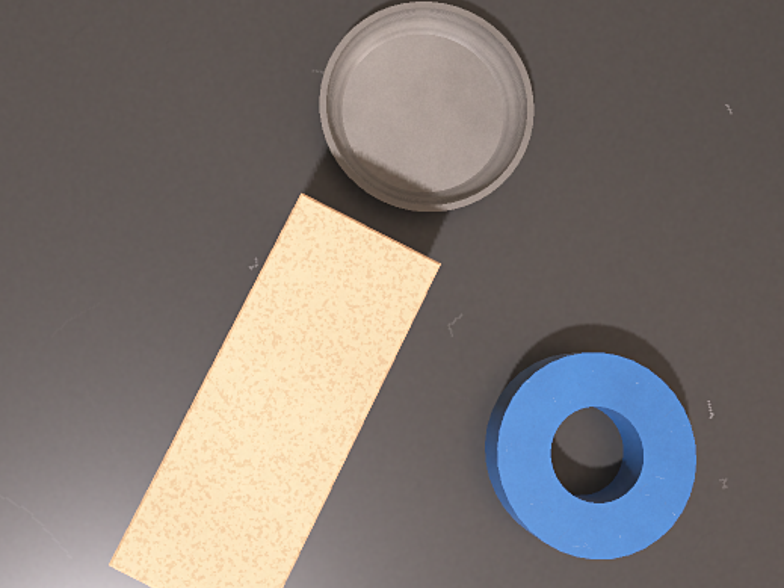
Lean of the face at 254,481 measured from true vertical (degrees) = 90°
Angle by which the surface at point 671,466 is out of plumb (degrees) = 90°
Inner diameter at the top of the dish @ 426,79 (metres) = 0.07 m
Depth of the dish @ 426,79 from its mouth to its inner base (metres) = 0.01 m
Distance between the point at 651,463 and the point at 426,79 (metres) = 0.16 m
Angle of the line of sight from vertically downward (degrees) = 8°
